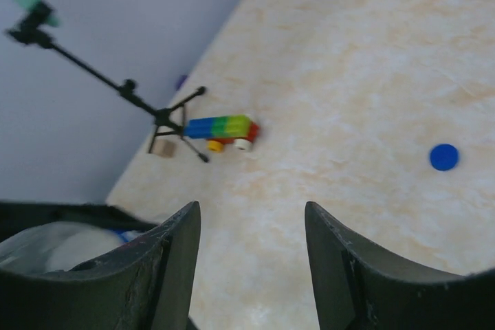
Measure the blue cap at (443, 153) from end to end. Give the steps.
True size ~ 3.1 cm
Endpoints: (443, 144), (443, 170)
Size in the image = 170 - 144 = 26 px
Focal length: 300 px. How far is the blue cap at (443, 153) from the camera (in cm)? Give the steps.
Distance = focal length * true size / size in the image = 300 * 3.1 / 26 = 35.8 cm
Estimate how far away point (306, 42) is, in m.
0.548
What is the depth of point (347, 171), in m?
0.402
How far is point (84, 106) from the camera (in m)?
0.639
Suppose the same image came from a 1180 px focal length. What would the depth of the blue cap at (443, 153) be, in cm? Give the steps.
Distance = focal length * true size / size in the image = 1180 * 3.1 / 26 = 140.7 cm
